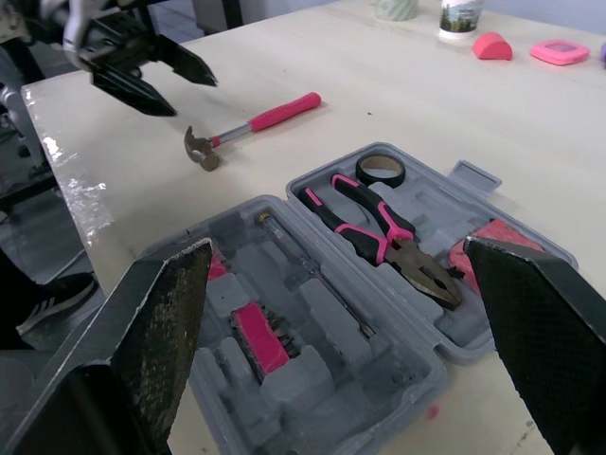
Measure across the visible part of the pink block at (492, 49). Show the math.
Real size ≈ 3.5 cm
Opposite edges: (492, 59), (493, 33)
Apparent size = √((493 − 492)² + (59 − 33)²) = 26 px
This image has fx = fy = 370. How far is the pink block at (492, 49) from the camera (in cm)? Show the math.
Distance from the camera = focal length × real size / apparent size = 370 × 3.5 / 26 = 49.8 cm
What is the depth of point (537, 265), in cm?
7.2
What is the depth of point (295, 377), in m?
0.21
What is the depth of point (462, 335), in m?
0.22
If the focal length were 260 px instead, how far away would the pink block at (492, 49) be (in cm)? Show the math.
Distance from the camera = focal length × real size / apparent size = 260 × 3.5 / 26 = 35.0 cm
